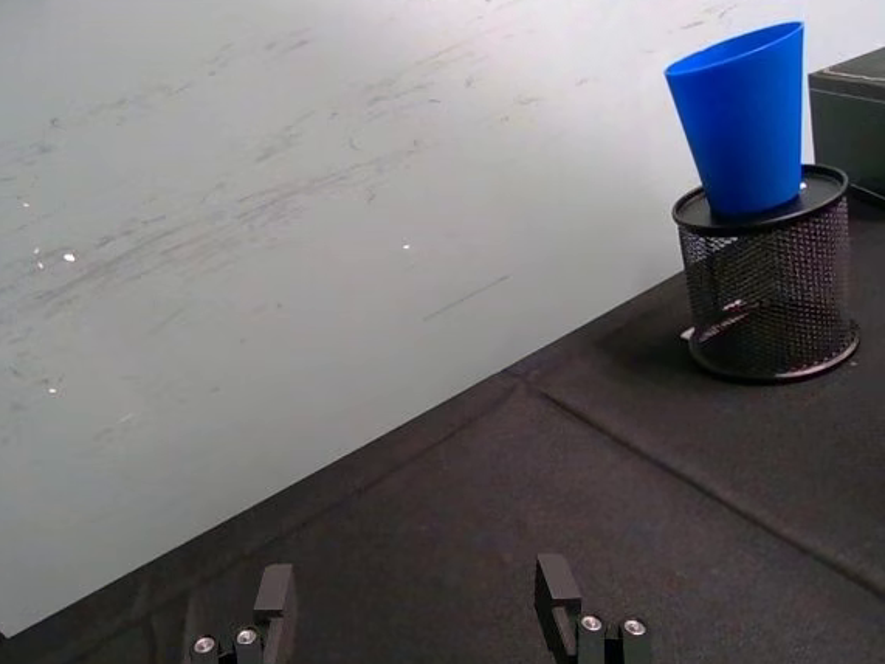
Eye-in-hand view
How long would the blue cup be if I held it up to a ruler in centimetres?
9.4cm

Estimate the distance between the camera and the blue cup. Report lengths in centimetres.
29.2cm

